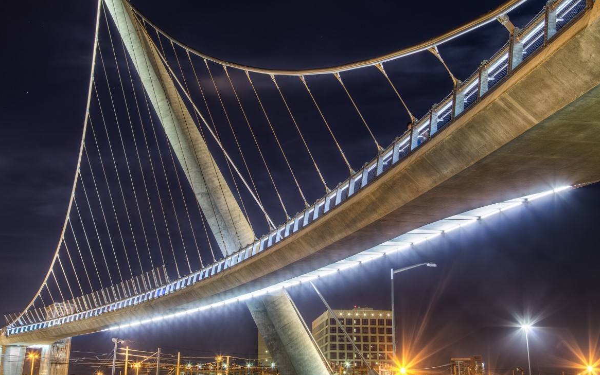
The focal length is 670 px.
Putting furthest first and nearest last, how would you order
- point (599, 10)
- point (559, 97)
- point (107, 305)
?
point (107, 305), point (559, 97), point (599, 10)

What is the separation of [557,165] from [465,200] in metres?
4.04

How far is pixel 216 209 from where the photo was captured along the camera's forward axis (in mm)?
39299

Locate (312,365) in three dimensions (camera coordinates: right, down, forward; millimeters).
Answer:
(654, 9566, 36476)

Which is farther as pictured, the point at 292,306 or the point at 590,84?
the point at 292,306

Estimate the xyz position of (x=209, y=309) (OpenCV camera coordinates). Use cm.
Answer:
(-645, 871, 4856)

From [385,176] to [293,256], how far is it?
9.85 meters

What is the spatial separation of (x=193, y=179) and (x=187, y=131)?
3003 millimetres

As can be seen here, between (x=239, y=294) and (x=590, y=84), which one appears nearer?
(x=590, y=84)

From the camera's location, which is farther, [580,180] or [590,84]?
[580,180]

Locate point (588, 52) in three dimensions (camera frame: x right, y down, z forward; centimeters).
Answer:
(516, -242, 1197)

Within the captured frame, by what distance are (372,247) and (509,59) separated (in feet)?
47.6

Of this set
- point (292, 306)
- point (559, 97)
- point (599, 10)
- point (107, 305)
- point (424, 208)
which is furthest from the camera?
point (107, 305)

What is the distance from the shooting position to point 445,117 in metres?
19.3

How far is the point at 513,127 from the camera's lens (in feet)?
49.7

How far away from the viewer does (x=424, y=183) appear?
20.0 metres

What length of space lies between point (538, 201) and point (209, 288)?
77.3 feet

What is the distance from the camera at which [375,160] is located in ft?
76.0

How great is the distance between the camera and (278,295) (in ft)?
124

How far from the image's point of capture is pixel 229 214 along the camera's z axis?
39.0 m

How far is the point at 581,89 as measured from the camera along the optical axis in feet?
41.6

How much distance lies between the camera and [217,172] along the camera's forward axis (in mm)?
40018

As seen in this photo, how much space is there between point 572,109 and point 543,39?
158cm
